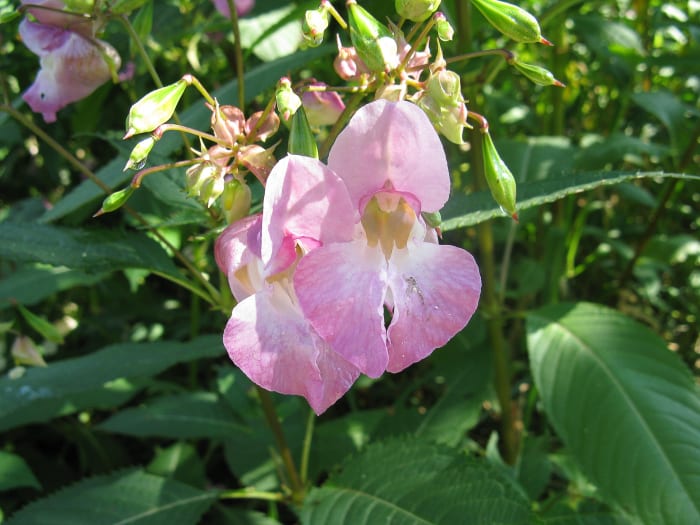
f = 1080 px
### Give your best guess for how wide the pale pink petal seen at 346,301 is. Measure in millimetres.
11 mm

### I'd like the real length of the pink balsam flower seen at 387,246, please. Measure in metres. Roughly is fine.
0.04 m end to end.

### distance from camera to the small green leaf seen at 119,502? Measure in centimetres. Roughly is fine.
It's roughly 22 cm from the lens.

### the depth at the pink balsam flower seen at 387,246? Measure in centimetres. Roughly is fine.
Roughly 15 cm.

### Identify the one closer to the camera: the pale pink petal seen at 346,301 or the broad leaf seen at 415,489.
The pale pink petal is in front.

